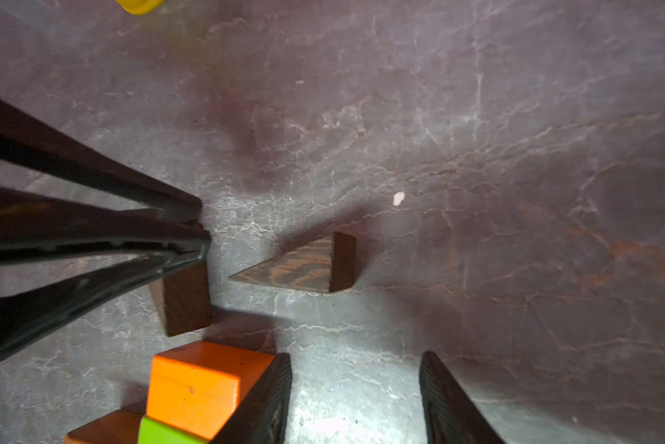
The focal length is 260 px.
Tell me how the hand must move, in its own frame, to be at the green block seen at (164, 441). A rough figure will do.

10 cm to the left, 6 cm down, 1 cm forward

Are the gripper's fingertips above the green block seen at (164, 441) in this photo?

yes

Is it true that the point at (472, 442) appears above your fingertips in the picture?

no

